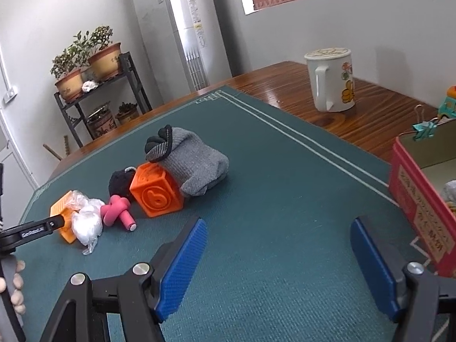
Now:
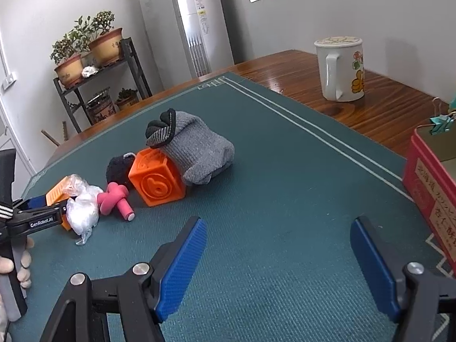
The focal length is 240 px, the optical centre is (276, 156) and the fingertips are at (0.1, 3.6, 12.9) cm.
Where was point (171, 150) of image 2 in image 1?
[169, 164]
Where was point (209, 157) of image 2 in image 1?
[204, 170]
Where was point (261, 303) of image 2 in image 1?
[253, 304]
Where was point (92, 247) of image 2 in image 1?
[95, 258]
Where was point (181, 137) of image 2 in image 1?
[178, 151]
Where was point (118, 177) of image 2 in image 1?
[120, 190]
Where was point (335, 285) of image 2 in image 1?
[321, 286]
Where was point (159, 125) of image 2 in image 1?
[157, 140]
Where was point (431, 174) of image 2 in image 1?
[412, 179]
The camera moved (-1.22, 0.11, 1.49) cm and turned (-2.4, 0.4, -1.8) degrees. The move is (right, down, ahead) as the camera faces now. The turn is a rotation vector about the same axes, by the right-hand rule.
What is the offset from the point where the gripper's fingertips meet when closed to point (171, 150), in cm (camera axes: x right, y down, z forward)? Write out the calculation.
In image 1: (169, 164)
Lens distortion: small
Without the rotation = (169, 164) rotated by (2.4, -0.4, 1.8) degrees = (167, 151)
Parallax in x = 167 - 171 = -4 px, too small to triangulate
Estimated depth ~ 23.3 cm
Right of the camera ~ -11.0 cm
Down from the camera ~ -0.6 cm
From the fingertips = (right, down, depth) - fingertips = (-11.0, -0.6, 23.3) - (0.1, 3.6, 12.9) = (-11.1, -4.2, 10.4) cm
If I closed now, would that point be between the fingertips? no
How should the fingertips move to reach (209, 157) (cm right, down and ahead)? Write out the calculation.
In image 1: (204, 170)
Lens distortion: small
Without the rotation = (204, 170) rotated by (2.4, -0.4, 1.8) degrees = (202, 158)
Parallax in x = 202 - 209 = -7 px, too small to triangulate
Estimated depth ~ 24.2 cm
Right of the camera ~ -7.0 cm
Down from the camera ~ 0.2 cm
From the fingertips = (right, down, depth) - fingertips = (-7.0, 0.2, 24.2) - (0.1, 3.6, 12.9) = (-7.1, -3.4, 11.3) cm
If I closed now, would that point be between the fingertips? no
